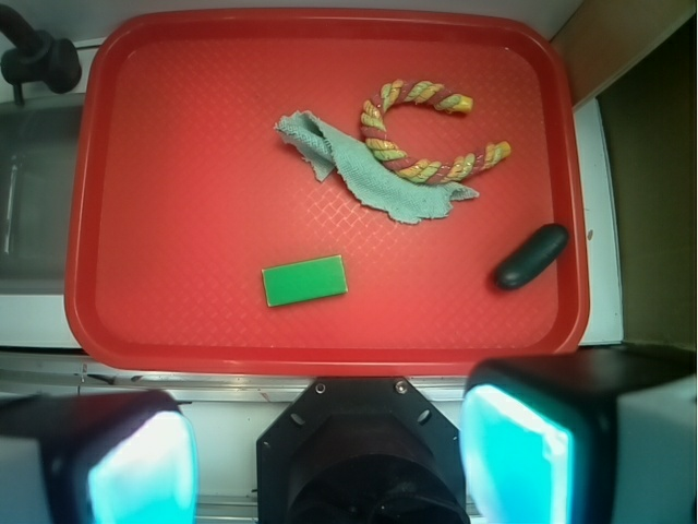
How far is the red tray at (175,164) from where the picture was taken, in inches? 11.6 inches.
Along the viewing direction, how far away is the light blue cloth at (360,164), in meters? 0.283 meters.
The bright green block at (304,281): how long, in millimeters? 63 millimeters.
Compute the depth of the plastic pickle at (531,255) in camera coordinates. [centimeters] 28.0 centimeters.
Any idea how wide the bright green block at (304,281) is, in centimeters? 3.0 centimeters.
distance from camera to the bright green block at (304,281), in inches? 11.0 inches.
